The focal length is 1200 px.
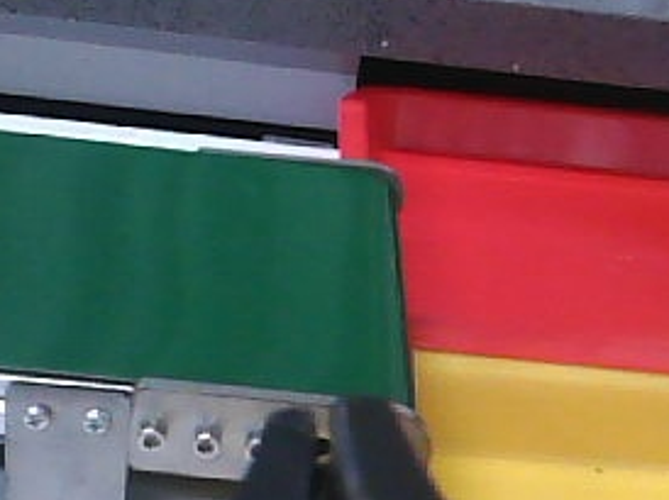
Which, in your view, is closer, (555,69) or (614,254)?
(614,254)

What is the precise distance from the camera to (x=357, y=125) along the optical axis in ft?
1.968

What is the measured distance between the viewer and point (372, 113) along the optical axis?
62.5 cm

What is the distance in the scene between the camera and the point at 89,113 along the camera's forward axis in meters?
0.644

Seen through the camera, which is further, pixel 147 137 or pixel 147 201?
pixel 147 137

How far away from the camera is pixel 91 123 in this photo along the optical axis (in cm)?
64.2

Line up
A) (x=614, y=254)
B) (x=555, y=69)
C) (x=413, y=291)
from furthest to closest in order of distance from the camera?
1. (x=555, y=69)
2. (x=614, y=254)
3. (x=413, y=291)

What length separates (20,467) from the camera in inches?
13.08

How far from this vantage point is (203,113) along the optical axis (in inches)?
25.32

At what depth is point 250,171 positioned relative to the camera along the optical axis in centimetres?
44.3

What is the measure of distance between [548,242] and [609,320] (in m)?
0.067

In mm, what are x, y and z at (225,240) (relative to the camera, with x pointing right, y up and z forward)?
(-36, 3, 398)

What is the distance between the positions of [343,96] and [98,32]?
0.131 m

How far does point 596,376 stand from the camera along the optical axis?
42.0 cm

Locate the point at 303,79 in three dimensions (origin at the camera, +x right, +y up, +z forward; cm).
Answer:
(-1.6, 9.0, 62.8)

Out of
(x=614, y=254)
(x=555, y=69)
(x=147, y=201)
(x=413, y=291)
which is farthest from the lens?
(x=555, y=69)

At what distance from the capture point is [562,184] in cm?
62.7

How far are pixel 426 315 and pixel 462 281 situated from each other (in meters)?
0.036

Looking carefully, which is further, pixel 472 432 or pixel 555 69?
pixel 555 69

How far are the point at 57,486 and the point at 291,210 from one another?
131 mm

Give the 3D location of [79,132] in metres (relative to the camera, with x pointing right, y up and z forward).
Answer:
(-0.133, 0.061, 0.624)

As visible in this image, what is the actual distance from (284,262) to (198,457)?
0.084m

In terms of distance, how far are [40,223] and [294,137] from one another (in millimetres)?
272
